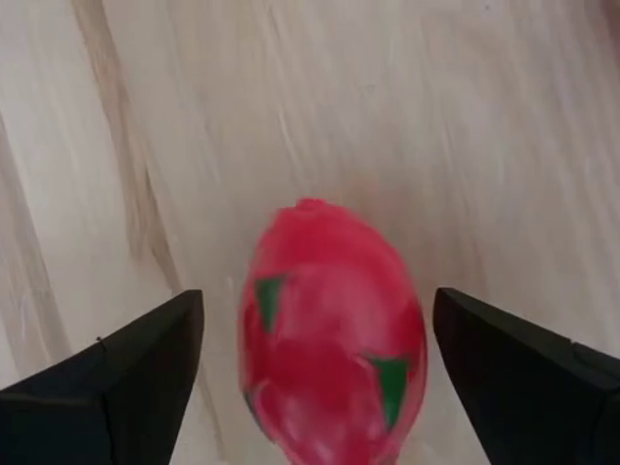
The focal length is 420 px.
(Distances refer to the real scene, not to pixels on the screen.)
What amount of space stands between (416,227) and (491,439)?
0.200 feet

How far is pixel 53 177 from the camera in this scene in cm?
13.7

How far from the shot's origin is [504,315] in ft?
0.292

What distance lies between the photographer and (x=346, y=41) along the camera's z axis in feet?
0.410

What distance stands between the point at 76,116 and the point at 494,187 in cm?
13.5

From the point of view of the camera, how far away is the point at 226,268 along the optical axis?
134mm

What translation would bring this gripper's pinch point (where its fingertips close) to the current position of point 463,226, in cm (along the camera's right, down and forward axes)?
(4.3, -2.1, 1.7)

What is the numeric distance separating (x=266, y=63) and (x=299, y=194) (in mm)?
41

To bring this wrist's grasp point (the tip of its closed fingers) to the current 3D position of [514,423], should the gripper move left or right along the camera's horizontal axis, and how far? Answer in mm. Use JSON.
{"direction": "right", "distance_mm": 35}

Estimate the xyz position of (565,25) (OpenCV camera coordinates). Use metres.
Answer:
(0.070, -0.057, 0.120)

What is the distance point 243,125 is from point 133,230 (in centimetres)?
5.1

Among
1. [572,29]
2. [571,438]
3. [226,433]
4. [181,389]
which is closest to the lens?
[571,438]

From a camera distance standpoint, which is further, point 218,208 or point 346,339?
point 218,208

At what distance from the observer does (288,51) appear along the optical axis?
127 millimetres

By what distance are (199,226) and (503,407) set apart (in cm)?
9.6

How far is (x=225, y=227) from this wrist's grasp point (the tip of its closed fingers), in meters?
0.043

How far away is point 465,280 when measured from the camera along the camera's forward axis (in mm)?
128

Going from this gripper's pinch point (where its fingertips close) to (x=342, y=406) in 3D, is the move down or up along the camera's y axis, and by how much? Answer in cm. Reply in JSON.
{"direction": "down", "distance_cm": 1.7}

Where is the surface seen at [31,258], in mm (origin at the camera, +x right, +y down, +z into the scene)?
(-100, 9, 141)

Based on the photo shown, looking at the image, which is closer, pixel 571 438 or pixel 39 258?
pixel 571 438

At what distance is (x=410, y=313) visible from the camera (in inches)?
3.75

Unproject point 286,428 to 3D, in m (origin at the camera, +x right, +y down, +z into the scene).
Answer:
(-0.005, 0.042, 0.089)

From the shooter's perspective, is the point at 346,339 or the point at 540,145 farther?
the point at 540,145

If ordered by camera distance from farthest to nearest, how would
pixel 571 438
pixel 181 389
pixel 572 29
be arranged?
pixel 572 29 → pixel 181 389 → pixel 571 438

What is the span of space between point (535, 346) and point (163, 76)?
124 millimetres

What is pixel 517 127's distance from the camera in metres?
0.123

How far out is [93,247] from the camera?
0.138 m
